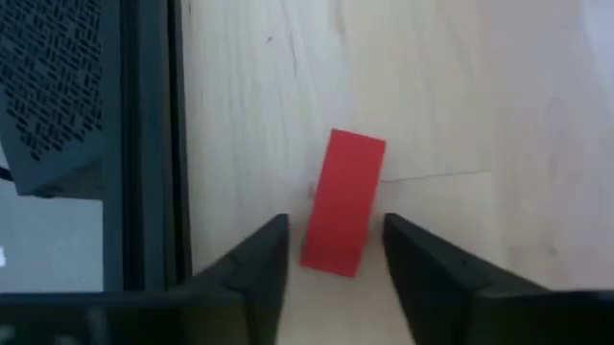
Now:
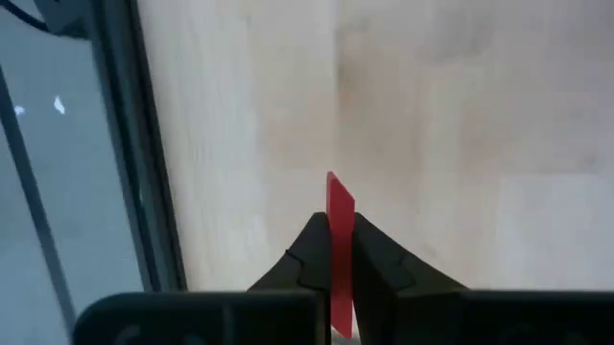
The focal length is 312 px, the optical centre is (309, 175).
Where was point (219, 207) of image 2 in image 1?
out of view
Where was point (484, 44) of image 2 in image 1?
out of view
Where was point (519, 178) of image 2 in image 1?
out of view
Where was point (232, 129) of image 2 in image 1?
out of view
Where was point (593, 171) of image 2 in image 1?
out of view
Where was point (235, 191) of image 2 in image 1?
out of view
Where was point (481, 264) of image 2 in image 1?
out of view
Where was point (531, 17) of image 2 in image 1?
out of view
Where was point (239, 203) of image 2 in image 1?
out of view
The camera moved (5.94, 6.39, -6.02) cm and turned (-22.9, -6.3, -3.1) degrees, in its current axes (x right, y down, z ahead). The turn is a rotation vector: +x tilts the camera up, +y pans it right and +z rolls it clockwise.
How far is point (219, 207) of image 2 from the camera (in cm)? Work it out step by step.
Same point in image 1: out of view, so can't triangulate
Estimated depth ≈ 19.5 cm
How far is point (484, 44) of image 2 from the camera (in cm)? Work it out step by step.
Same point in image 1: out of view, so can't triangulate
Estimated depth ≈ 15.4 cm
